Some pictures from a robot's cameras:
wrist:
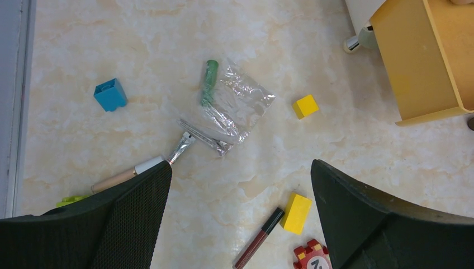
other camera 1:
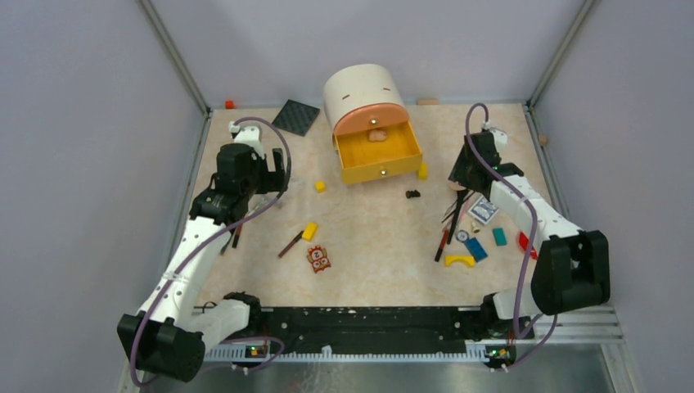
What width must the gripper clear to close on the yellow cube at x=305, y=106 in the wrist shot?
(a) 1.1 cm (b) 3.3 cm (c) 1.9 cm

b

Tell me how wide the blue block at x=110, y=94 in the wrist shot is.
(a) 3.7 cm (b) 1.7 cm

a

